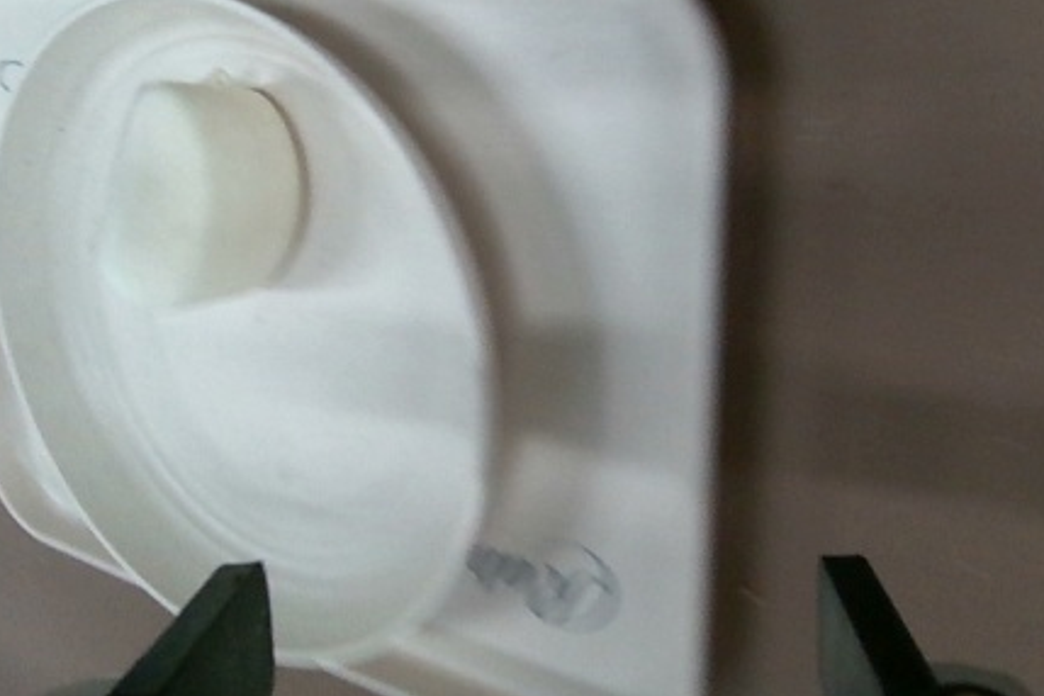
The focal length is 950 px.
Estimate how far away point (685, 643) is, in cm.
24.4
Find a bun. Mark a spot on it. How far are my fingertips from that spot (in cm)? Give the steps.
Where the fingertips would meet: at (545, 575), depth ≈ 16.4 cm
Bun: at (208, 186), depth ≈ 24.5 cm
Forward = object depth - fingertip depth = 24.5 - 16.4 = 8.1 cm
Right of the fingertips ≈ -9.3 cm
Down from the fingertips ≈ -7.2 cm
Straight-line distance = sqrt(forward^2 + right^2 + down^2) = sqrt(8.1^2 + (-9.3)^2 + (-7.2)^2) = 14.3 cm
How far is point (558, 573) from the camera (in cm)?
26.1
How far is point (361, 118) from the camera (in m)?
0.260
